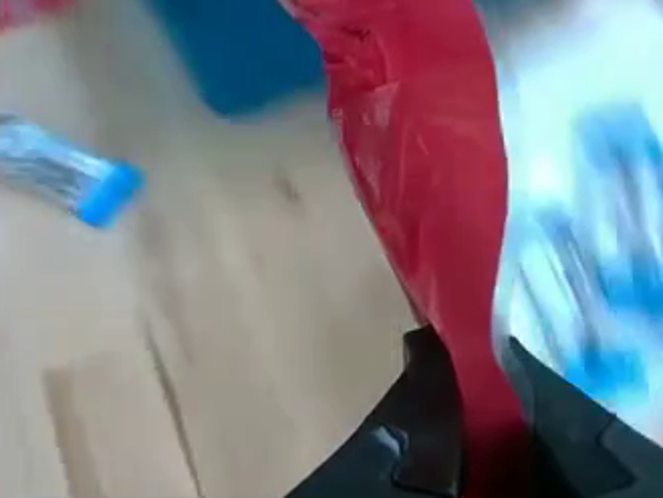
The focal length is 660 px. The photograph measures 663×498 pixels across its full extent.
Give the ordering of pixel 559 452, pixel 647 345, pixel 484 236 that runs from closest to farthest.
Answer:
1. pixel 559 452
2. pixel 484 236
3. pixel 647 345

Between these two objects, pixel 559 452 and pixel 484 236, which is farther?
pixel 484 236

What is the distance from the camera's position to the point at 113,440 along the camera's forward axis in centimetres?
27.3

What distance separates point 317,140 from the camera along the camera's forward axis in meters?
0.342

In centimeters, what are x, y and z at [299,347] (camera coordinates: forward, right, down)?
(28.6, -1.3, 4.3)

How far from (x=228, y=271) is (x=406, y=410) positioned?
238mm

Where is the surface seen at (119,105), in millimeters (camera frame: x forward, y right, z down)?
(362, -109, -75)

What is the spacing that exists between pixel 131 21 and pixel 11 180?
12.0cm

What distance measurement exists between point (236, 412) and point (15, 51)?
247 millimetres

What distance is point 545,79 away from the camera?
0.353 metres

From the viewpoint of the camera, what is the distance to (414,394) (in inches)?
3.17

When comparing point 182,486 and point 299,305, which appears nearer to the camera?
point 182,486

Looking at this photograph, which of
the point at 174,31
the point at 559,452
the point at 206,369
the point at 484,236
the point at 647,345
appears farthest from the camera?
the point at 174,31

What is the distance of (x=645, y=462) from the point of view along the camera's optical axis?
6.1cm

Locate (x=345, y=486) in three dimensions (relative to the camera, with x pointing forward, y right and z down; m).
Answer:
(0.060, 0.001, 0.022)

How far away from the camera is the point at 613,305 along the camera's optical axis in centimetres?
26.7

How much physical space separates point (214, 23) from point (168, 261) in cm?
15.5

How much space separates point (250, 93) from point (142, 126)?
60 mm

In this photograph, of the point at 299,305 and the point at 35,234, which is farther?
the point at 35,234

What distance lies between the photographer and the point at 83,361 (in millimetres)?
290

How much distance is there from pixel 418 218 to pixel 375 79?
0.075 feet

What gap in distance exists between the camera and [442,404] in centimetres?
7.7

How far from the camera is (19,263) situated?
0.317 m
